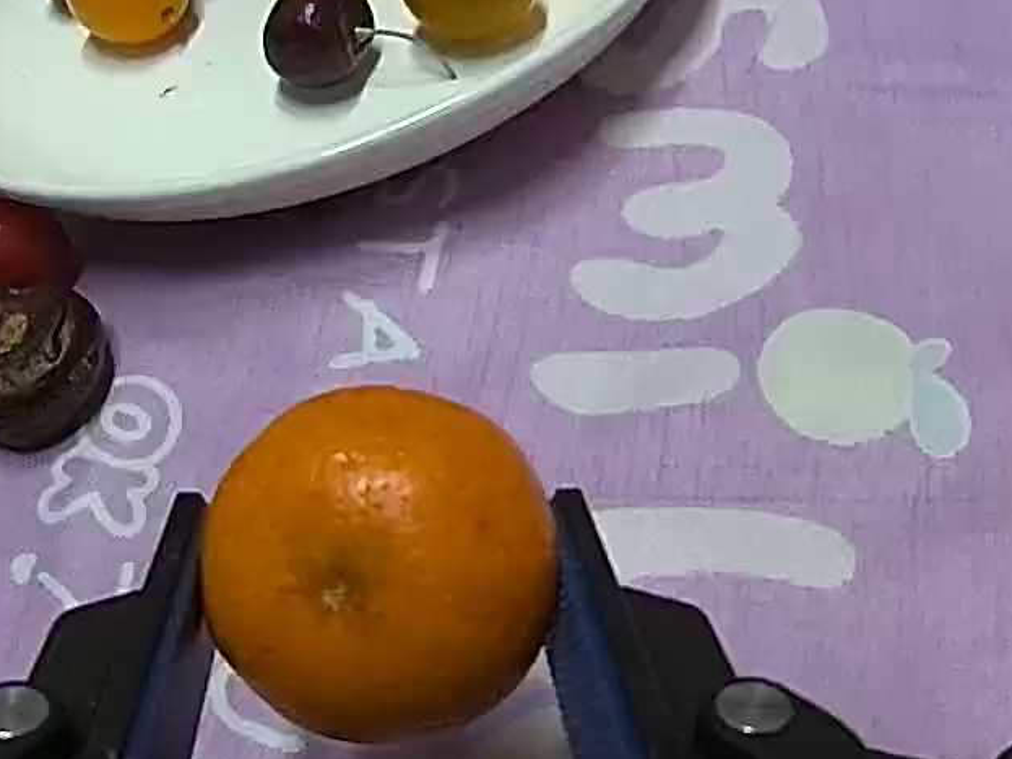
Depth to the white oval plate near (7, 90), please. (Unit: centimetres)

30cm

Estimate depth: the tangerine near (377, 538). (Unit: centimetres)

10cm

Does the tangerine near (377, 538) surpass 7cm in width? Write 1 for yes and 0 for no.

0

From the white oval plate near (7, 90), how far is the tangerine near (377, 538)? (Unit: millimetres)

246mm

